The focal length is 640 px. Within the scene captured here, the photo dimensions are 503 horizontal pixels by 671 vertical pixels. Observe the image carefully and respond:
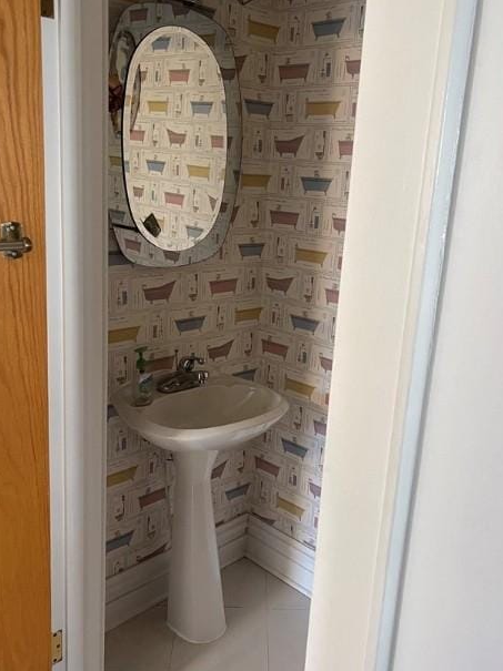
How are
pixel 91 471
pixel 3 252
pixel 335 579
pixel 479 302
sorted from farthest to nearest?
pixel 91 471 → pixel 3 252 → pixel 335 579 → pixel 479 302

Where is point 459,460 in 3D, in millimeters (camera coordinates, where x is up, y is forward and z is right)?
(-86, 436, 143)

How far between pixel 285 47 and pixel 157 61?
1.63ft

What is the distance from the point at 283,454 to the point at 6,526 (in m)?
1.18

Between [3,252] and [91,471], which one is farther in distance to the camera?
[91,471]

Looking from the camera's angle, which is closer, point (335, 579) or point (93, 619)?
point (335, 579)

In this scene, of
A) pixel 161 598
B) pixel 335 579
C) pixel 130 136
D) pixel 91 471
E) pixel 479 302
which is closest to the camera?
pixel 479 302

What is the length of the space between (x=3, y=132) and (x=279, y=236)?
1179 millimetres

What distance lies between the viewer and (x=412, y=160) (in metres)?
0.43

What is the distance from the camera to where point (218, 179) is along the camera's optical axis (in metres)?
2.09

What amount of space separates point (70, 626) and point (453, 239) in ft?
4.96

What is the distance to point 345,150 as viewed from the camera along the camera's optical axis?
2025 mm

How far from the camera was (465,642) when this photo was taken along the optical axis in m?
0.45

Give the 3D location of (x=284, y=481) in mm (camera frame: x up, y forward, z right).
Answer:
(-553, 2399, 126)

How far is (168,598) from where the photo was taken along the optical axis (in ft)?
7.16

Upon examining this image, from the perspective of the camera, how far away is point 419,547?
1.54ft

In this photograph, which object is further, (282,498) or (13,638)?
(282,498)

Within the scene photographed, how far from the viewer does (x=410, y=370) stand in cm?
45

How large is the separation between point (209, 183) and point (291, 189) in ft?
0.99

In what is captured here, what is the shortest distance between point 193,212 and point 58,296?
772mm

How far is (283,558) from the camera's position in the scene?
2.42 meters

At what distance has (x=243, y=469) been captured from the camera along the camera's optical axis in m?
2.47

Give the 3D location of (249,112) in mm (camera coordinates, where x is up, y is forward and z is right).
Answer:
(752, 2144, -7)
